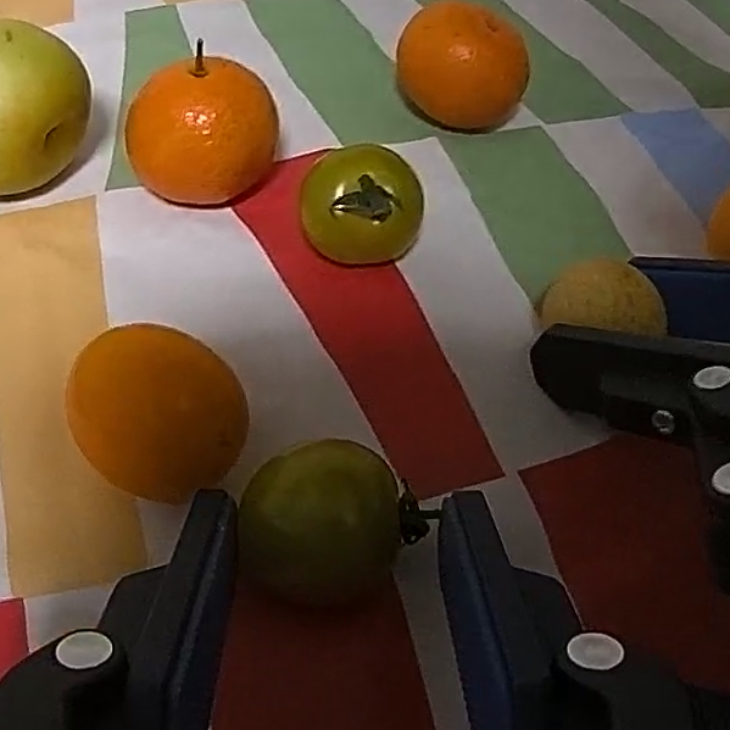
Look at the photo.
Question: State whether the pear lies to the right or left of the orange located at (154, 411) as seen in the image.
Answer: left

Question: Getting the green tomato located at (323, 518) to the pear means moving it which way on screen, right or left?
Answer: left

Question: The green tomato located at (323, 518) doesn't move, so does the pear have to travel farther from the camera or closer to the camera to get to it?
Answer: closer

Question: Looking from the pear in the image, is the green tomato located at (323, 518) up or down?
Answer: down

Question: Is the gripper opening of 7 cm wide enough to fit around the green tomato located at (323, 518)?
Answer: yep

